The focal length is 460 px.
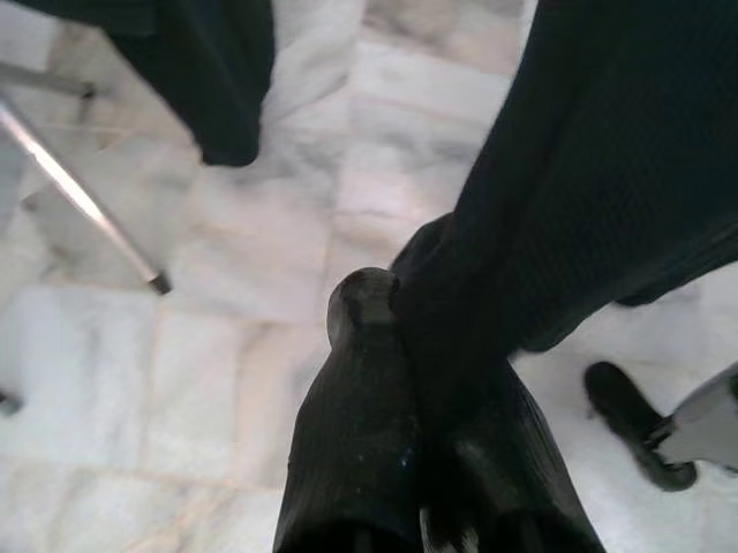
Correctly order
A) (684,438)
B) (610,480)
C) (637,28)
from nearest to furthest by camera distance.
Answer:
(637,28), (684,438), (610,480)

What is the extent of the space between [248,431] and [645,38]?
71.4 centimetres

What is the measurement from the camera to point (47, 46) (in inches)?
36.69

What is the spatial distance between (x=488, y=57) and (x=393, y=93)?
190 millimetres

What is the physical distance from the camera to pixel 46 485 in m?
0.69

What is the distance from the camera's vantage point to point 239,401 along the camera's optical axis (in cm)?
70.7

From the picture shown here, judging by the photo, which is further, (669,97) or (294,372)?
(294,372)

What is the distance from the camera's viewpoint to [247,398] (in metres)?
0.71

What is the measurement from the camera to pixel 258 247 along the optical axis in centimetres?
78.6

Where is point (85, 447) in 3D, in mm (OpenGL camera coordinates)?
(-435, -257, -703)

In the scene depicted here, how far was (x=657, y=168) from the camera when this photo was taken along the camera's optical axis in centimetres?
7.6

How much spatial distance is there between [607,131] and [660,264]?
0.084 ft

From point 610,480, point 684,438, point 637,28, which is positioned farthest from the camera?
point 610,480

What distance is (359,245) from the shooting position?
77.5cm

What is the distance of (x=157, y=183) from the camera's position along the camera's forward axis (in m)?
0.83

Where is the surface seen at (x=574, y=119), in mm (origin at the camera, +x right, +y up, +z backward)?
(36, 28, -81)

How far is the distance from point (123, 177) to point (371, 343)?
2.980 feet

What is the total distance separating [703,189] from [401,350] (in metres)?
0.06

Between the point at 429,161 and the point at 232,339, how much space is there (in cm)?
44.6

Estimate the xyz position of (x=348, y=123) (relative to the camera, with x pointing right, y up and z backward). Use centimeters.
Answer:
(-3.9, 28.0, -83.9)

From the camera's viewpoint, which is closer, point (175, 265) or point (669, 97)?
point (669, 97)

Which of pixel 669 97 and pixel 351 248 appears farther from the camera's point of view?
pixel 351 248

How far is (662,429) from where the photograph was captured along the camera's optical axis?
54.7 centimetres
